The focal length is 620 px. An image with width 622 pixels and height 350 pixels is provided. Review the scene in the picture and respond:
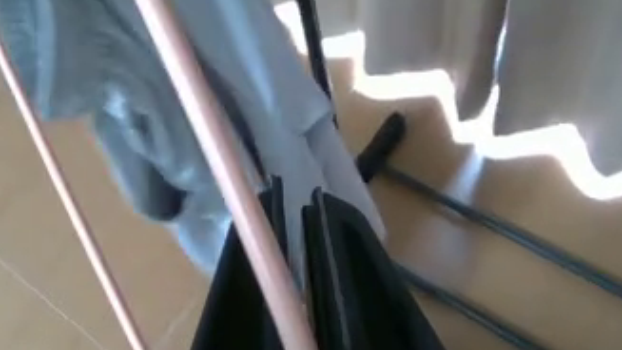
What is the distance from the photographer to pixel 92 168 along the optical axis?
1.282m

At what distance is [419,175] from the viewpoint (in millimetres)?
1176

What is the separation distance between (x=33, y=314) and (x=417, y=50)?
86.6 centimetres

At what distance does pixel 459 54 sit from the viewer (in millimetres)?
1059

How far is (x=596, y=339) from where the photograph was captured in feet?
3.280

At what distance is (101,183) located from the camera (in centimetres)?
126.2

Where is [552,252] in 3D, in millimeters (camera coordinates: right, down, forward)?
(399, 131, 1063)

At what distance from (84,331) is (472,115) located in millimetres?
820

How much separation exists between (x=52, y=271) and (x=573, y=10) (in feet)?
3.260

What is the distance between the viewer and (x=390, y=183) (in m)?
1.179

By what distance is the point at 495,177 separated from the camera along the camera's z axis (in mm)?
1145

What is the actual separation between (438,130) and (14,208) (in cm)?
87.3

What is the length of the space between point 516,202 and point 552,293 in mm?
170

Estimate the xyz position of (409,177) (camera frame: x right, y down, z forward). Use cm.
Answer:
(17.8, 0.7, 116.8)

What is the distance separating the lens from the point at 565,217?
1.092m

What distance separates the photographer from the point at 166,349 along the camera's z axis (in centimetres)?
107.7

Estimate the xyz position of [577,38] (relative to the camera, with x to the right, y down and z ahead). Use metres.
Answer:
(0.371, -0.189, 0.928)

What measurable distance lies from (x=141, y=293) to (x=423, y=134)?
61.4cm
